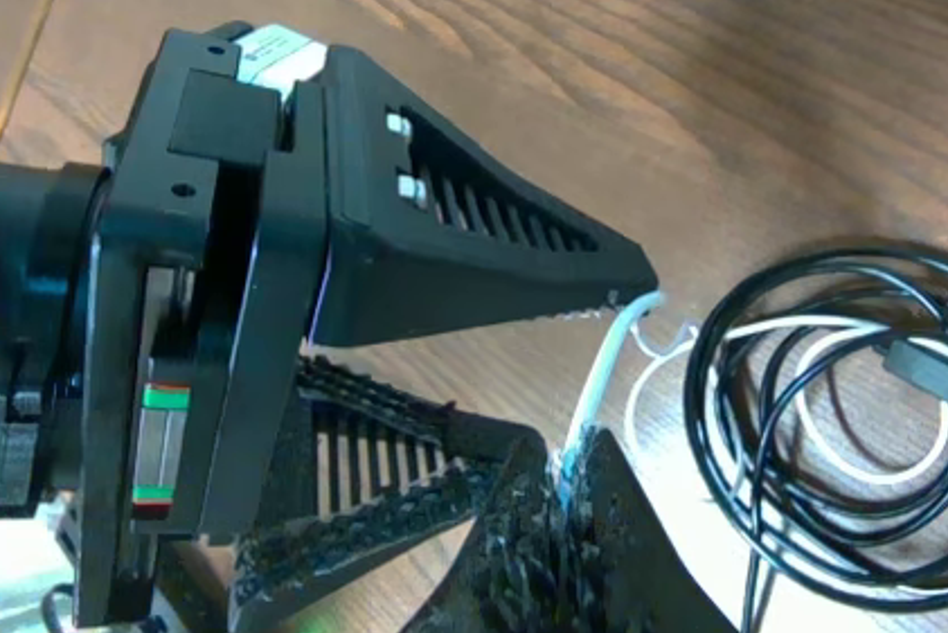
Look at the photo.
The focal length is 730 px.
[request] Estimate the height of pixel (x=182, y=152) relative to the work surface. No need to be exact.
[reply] 0.26 m
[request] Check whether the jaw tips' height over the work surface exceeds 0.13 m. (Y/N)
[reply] Y
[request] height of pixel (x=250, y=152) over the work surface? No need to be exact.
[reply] 0.25 m
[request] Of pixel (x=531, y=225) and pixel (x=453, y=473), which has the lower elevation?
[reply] Pixel (x=453, y=473)
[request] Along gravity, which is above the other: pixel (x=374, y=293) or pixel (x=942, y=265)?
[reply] Pixel (x=374, y=293)
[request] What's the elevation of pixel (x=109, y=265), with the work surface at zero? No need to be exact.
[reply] 0.27 m
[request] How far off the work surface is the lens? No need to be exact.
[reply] 0.33 m
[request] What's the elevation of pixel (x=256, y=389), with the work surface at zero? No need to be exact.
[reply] 0.25 m
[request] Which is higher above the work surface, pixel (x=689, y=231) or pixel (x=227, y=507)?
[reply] Pixel (x=227, y=507)
